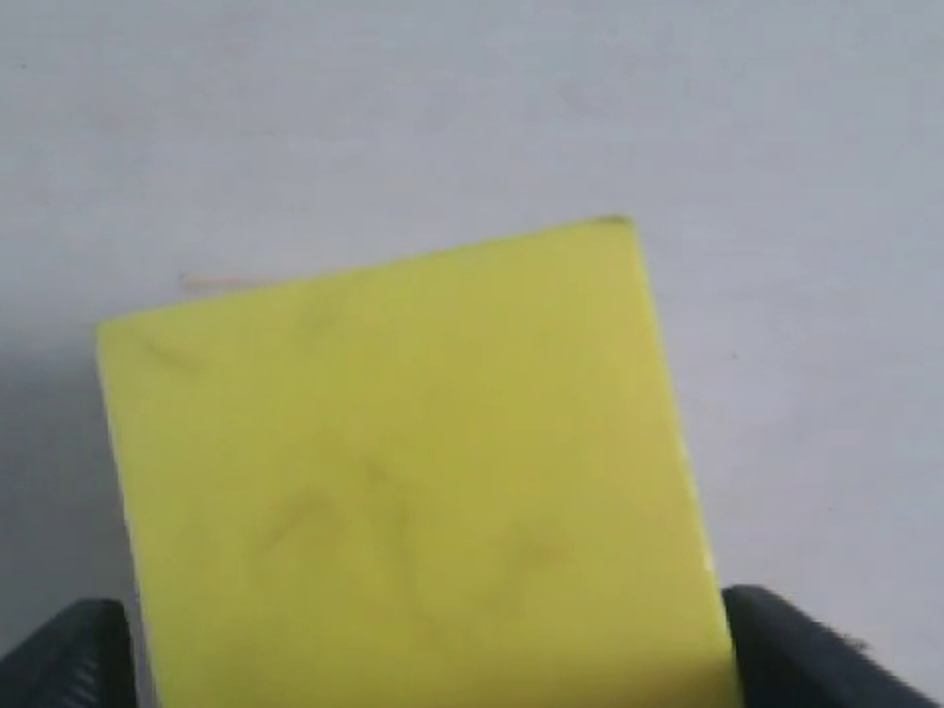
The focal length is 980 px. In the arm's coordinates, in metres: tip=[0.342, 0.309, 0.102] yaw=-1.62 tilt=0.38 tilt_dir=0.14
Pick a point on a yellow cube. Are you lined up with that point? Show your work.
Yellow cube: at (433, 609)
Going straight down, the gripper lands at: (421, 667)
Offset right in the image ≈ 0.002 m
Offset up in the image ≈ 0.011 m
Image right, in the arm's axes = (cos(yaw), sin(yaw)) = (cos(-1.62), sin(-1.62)) = (-0.049, -0.999)
Image up, in the arm's axes = (-sin(yaw), cos(yaw)) = (0.999, -0.049)
Move = offset right × image right + offset up × image up = 0.002 × (-0.049, -0.999) + 0.011 × (0.999, -0.049) = (0.011, -0.003) m
New position = tip + move = (0.342, 0.309) + (0.011, -0.003) = (0.353, 0.306) m
Length of the move = √(0.011² + (-0.003)²) = 0.011 m
Lined up (within 0.02 m)? 0.011 < 0.02, so yes
